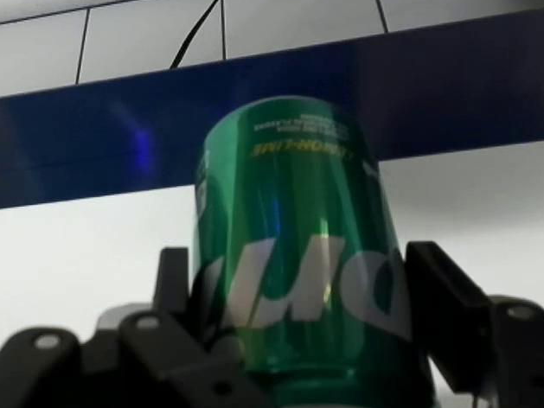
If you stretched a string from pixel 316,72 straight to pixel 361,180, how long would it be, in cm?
About 12.6 centimetres.
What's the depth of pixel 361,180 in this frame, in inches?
6.7 inches, roughly.
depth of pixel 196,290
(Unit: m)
Its depth is about 0.154 metres.
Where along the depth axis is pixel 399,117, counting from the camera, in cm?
About 26.3 centimetres.
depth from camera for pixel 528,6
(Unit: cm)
Estimated at 80.1 centimetres.
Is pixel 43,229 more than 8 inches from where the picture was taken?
Yes
